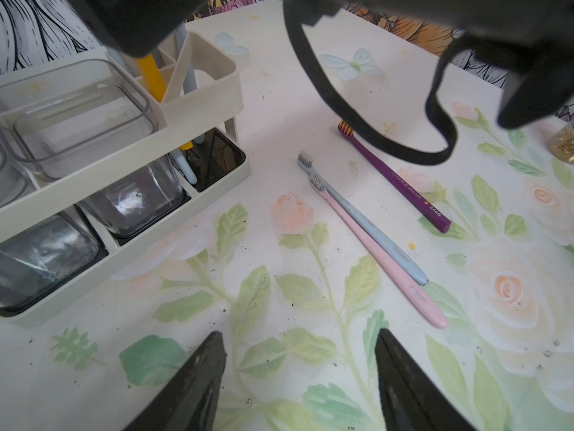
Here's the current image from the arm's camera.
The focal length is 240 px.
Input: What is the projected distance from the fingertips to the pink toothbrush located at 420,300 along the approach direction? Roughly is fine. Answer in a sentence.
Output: The pink toothbrush located at 420,300 lies ahead of the gripper tips, along the gripper axis, by 0.10 meters.
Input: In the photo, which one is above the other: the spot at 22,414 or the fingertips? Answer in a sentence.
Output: The fingertips appear above the spot at 22,414 in the photo.
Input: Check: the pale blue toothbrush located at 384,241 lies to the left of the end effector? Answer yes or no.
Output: no
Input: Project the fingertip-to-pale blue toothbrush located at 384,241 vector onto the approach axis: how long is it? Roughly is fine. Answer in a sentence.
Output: The remaining forward travel before the fingers are even with the pale blue toothbrush located at 384,241 is 0.14 meters.
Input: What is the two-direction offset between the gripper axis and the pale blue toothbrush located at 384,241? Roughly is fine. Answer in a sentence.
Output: Move the gripper 0.08 meters to the right and 0.05 meters down.
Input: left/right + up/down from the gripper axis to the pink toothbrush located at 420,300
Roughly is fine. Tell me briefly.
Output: It's 0.11 meters to the right and 0.08 meters down.
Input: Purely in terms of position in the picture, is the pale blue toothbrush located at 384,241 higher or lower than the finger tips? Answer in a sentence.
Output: In the picture, the pale blue toothbrush located at 384,241 appears higher than the finger tips.
